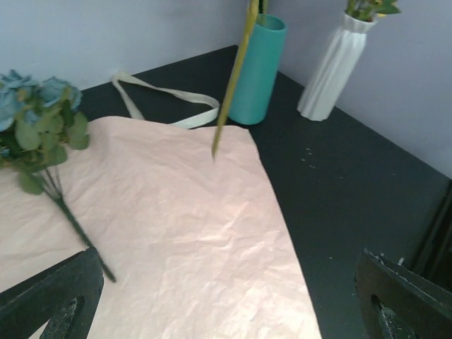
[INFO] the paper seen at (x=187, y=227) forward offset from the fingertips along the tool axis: 282 millimeters.
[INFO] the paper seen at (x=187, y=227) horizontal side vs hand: Left.
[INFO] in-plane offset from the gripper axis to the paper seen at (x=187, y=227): Left 67 millimeters, down 198 millimeters.
